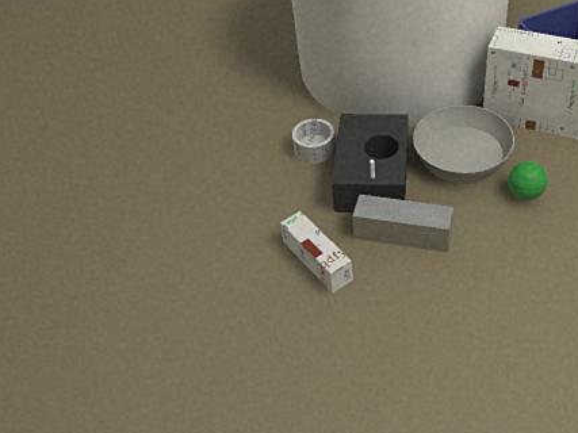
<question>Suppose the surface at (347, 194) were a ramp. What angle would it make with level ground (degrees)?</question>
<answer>90</answer>
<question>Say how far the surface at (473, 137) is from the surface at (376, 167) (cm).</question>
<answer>13.9</answer>
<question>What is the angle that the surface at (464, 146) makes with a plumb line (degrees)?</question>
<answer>90</answer>
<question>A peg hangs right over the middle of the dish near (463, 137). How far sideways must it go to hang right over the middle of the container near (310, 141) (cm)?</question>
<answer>16.3</answer>
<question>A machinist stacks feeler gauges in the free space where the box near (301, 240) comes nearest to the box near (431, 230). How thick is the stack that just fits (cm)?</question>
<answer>3.3</answer>
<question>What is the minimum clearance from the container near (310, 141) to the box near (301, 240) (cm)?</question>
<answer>9.9</answer>
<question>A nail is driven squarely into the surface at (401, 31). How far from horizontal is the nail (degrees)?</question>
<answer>0</answer>
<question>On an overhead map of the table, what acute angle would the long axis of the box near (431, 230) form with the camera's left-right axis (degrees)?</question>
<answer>16</answer>
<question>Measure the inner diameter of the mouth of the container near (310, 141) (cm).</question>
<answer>3.9</answer>
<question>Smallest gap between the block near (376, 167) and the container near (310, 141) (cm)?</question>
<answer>0.7</answer>
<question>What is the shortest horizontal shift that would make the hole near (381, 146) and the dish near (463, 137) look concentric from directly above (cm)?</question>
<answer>9.1</answer>
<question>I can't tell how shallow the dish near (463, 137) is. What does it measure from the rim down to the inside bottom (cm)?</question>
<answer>2.3</answer>
